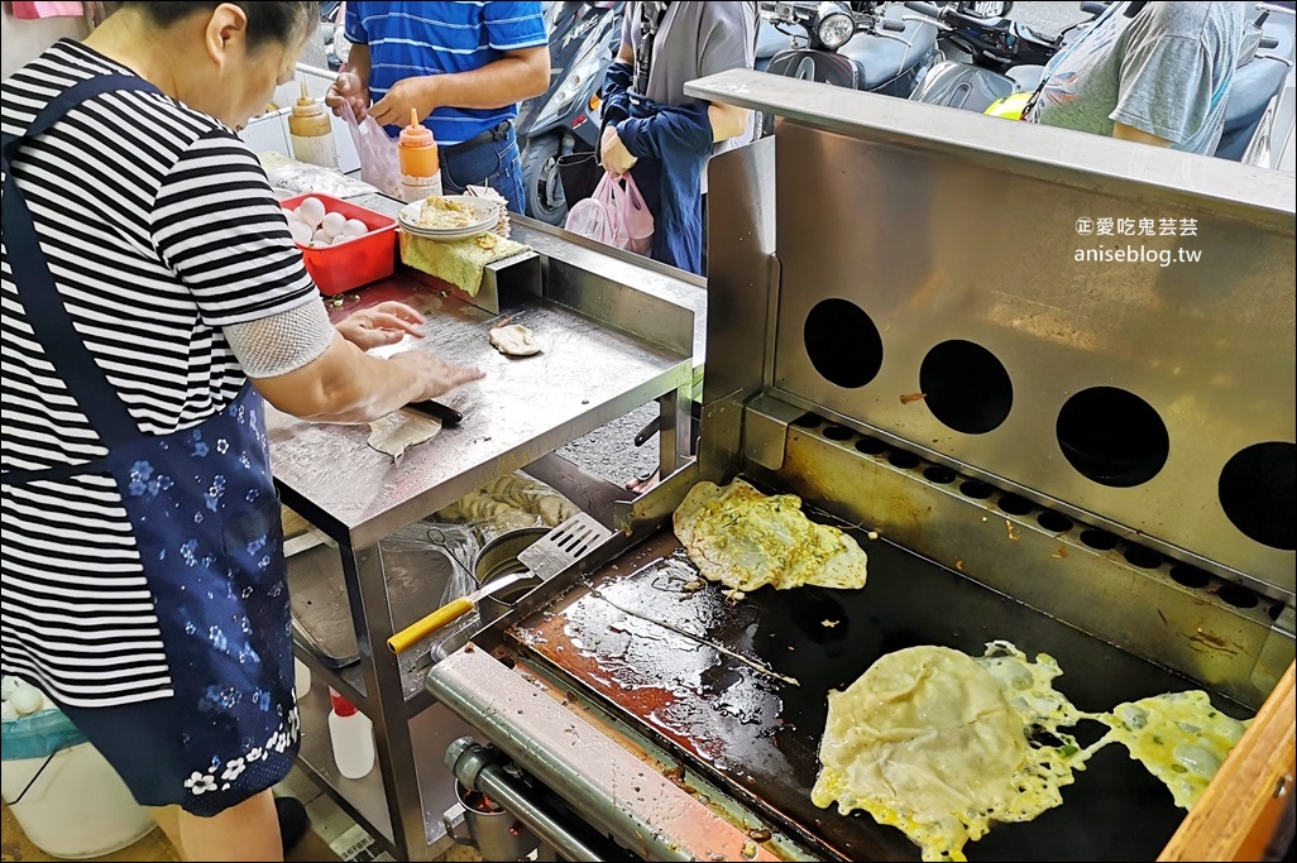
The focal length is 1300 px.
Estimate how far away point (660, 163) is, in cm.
229.1
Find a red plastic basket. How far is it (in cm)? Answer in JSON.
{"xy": [352, 252], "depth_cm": 190.8}
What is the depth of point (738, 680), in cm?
117.2
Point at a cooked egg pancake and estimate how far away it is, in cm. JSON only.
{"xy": [943, 747], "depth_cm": 110.6}
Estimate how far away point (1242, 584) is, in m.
1.123
